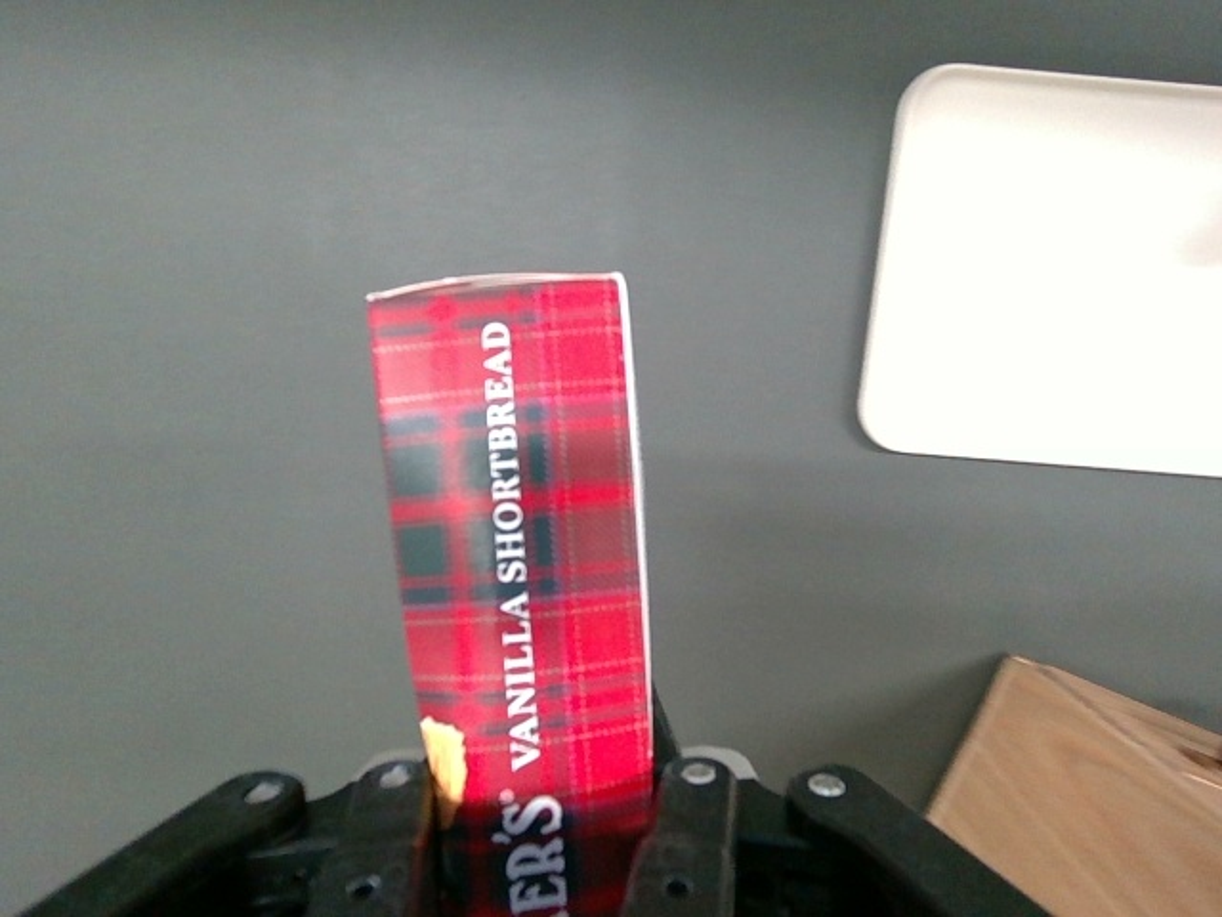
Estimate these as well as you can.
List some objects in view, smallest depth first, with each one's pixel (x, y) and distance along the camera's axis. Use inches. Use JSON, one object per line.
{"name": "wooden block", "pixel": [1091, 799], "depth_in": 18.4}
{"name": "white tray", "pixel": [1049, 285], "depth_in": 20.7}

